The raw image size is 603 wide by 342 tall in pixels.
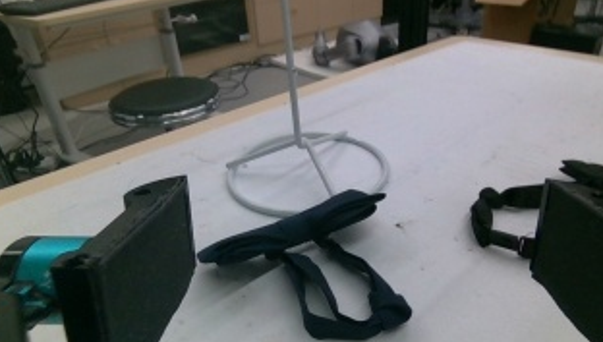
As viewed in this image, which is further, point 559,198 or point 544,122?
point 544,122

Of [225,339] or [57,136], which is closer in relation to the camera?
[225,339]

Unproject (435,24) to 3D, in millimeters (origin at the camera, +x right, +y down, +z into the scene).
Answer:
(1081, -1181, 3337)

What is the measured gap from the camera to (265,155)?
1.170 feet

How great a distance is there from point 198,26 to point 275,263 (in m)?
2.639

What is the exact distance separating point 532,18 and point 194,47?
192.1 cm

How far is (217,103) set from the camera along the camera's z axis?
120.2cm

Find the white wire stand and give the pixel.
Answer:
(308, 165)

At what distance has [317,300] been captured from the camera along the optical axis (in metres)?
0.234

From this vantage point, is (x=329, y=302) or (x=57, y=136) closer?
(x=329, y=302)

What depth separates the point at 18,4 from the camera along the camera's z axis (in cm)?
127.3

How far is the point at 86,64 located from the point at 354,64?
56.92 inches

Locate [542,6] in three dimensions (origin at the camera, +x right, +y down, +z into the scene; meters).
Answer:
(1.184, -0.809, 2.011)

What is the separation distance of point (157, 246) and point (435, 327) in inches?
6.99

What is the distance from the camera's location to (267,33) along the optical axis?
287.6cm

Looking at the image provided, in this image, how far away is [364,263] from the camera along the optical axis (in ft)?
0.795

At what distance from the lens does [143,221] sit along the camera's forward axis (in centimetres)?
7.6

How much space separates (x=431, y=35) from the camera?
3.137m
